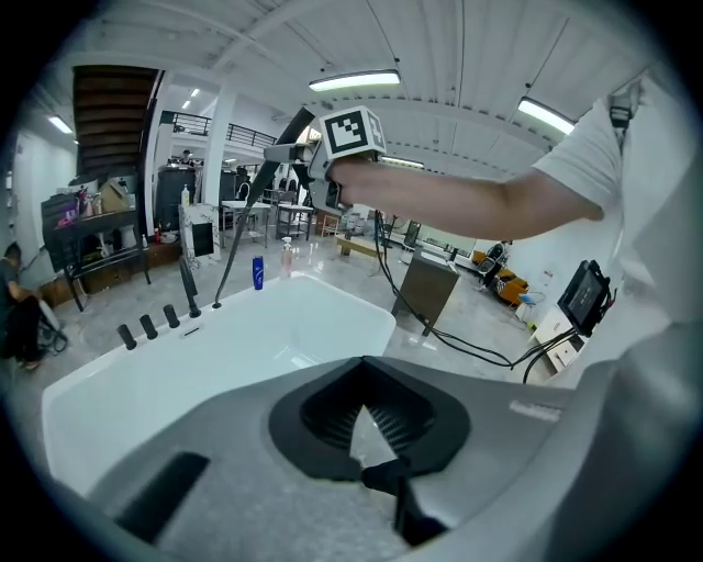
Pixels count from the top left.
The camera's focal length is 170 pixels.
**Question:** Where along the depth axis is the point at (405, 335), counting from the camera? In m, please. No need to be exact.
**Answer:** Roughly 1.67m

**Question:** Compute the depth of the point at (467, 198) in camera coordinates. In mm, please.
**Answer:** Roughly 197mm

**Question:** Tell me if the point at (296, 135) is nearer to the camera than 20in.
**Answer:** Yes

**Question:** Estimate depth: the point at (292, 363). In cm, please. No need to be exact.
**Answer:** Roughly 98cm

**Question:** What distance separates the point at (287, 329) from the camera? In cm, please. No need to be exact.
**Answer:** Roughly 105cm

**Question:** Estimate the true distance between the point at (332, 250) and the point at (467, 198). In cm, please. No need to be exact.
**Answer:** Roughly 360cm

